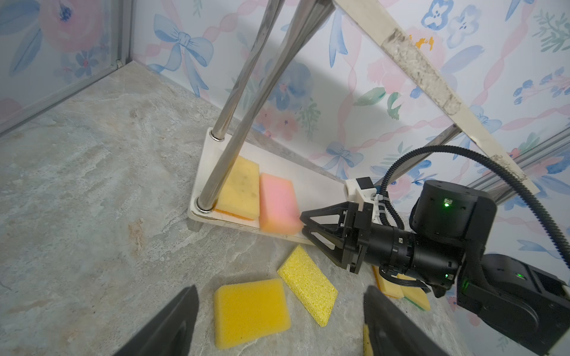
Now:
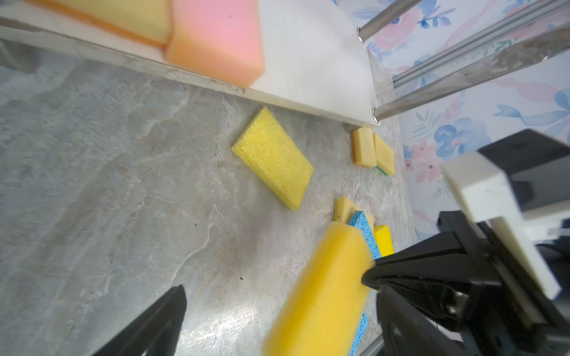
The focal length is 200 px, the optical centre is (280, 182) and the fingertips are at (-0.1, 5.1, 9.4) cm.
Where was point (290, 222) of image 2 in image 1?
[320, 338]
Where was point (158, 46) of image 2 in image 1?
[251, 220]
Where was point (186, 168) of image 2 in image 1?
[250, 281]
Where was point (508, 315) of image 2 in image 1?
out of view
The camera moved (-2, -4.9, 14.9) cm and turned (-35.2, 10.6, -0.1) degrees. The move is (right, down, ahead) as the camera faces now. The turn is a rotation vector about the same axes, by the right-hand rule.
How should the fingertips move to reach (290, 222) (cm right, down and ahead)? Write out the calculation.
Match in image 1: (320, 338)
Lens distortion: small, but non-square pixels can throw off triangulation
Depth ≈ 29.5 cm
Right of the camera ≈ 1.5 cm
Down from the camera ≈ 5.4 cm
Offset = (right, down, depth) - fingertips = (1.5, 5.4, 29.5) - (-0.1, 5.1, 9.4) = (1.6, 0.3, 20.1) cm
Between the fingers? no
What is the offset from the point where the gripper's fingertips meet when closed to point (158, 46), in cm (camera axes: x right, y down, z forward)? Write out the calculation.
Match in image 1: (251, 220)
Lens distortion: small
With the camera's turn undone = (251, 220) rotated by (35.2, -10.6, 0.1) degrees = (206, 89)
Shift in x = 206 - 158 = 48 px
Pixels from centre = 206 - 280 = -74 px
Depth = (focal length · move right - pixels from centre · move ahead) / shift = (200 · (-2) - (-74) · 14.9) / 48 = (-400 - (-1102.6)) / 48 = 702.6 / 48 = 14.6 cm
Right of the camera ≈ -8.9 cm
Down from the camera ≈ -9.3 cm
Offset = (right, down, depth) - fingertips = (-8.9, -9.3, 14.6) - (-0.1, 5.1, 9.4) = (-8.8, -14.4, 5.2) cm
Between the fingers? no
